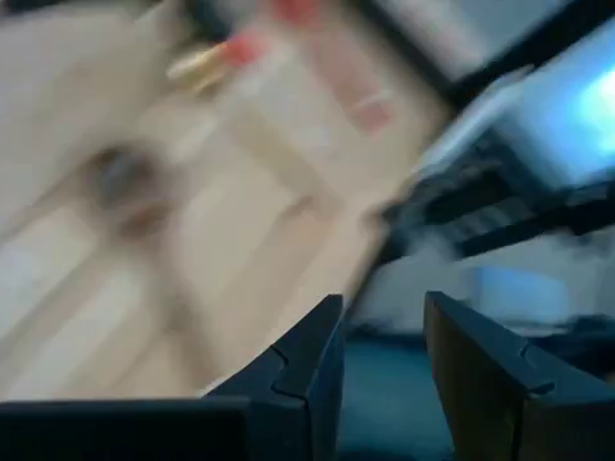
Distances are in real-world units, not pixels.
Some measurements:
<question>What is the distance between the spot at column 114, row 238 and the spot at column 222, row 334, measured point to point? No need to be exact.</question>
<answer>About 106 mm.</answer>
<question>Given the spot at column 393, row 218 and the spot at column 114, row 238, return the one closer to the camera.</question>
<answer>The spot at column 114, row 238.</answer>
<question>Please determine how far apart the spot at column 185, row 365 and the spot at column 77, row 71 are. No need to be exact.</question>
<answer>About 242 mm.</answer>
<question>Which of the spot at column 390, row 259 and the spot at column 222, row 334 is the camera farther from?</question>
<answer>The spot at column 390, row 259.</answer>
